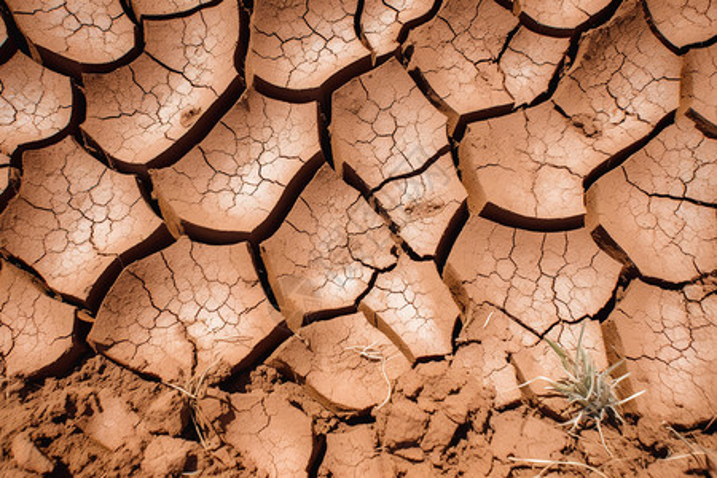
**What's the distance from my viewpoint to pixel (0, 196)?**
0.581 m

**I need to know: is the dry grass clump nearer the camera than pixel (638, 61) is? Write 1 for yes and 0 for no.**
1

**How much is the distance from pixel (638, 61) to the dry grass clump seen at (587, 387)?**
0.416 m

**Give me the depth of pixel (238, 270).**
0.572 m

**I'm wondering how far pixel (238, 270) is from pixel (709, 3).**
0.674 m

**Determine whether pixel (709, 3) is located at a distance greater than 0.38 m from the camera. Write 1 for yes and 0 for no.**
1

